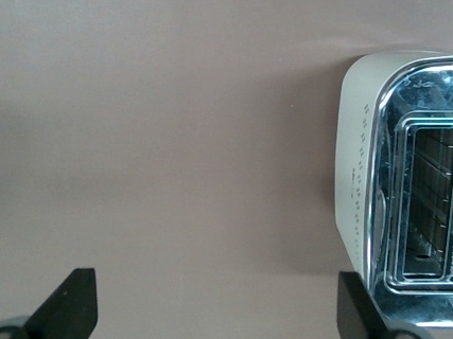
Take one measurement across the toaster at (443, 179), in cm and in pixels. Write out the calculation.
Actual size: about 24.1 cm
Edges: (433, 325), (452, 57)
Apparent size = sqrt((452 - 433)^2 + (325 - 57)^2) = 269 px
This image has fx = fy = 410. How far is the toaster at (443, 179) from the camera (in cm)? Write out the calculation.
Distance from the camera = focal length * actual size / apparent size = 410 * 24.1 / 269 = 36.7 cm
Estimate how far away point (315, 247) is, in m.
0.56
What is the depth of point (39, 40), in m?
0.51
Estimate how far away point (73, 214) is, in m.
0.56
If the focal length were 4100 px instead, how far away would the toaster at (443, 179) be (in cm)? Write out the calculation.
Distance from the camera = focal length * actual size / apparent size = 4100 * 24.1 / 269 = 367.3 cm
